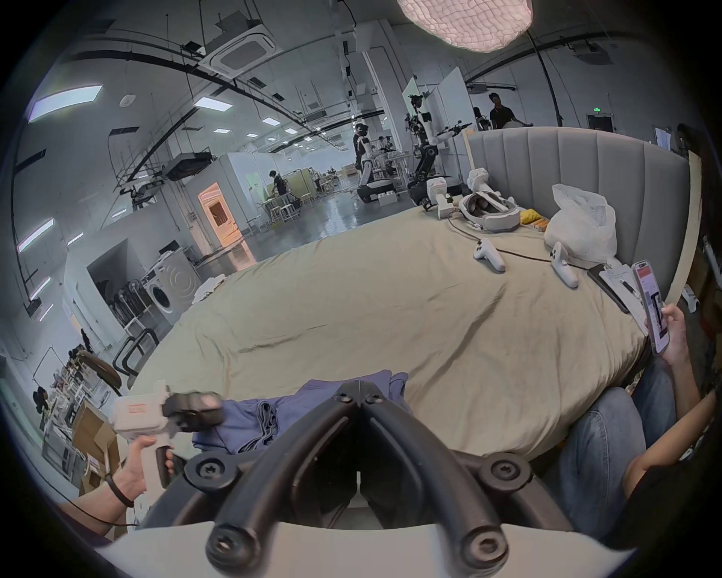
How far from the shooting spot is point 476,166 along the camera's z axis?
0.941 meters

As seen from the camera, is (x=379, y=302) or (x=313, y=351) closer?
(x=313, y=351)

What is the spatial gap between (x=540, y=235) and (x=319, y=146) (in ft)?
25.502

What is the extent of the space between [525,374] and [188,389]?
0.840m

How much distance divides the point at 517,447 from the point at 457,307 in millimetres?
309

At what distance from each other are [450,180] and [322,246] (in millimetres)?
2251

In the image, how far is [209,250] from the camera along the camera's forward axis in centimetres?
647.1

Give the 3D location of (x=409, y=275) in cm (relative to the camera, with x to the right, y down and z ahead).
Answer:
(13.9, -3.9, 59.9)

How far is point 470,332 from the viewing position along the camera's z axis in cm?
37.1

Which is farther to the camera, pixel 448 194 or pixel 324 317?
pixel 448 194

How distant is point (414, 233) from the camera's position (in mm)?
845

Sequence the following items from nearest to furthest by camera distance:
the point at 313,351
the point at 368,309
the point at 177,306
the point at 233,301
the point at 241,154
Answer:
the point at 313,351
the point at 368,309
the point at 233,301
the point at 177,306
the point at 241,154

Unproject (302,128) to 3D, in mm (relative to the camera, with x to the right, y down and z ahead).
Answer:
(-2077, -5650, 5954)

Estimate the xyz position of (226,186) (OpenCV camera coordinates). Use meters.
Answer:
(-4.473, -3.408, 5.680)

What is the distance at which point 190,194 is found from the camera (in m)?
5.582

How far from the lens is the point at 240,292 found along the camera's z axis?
3.069 ft

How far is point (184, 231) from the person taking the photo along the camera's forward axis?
225.81 inches

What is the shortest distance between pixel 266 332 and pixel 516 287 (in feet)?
2.230

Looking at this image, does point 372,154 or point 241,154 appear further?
point 241,154

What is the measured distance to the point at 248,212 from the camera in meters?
6.182

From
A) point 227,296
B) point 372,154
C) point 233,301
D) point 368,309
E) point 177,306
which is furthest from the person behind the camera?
point 372,154

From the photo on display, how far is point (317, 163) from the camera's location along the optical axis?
21.554ft

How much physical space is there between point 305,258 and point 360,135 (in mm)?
3703
